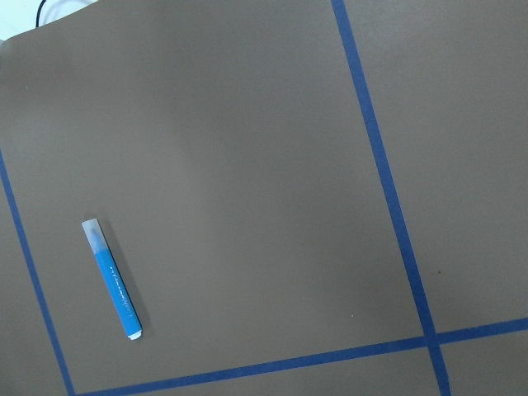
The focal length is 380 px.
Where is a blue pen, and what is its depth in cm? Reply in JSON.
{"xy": [116, 288], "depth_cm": 39.7}
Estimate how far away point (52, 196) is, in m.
0.420
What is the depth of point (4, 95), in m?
0.424
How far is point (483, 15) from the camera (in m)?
0.303
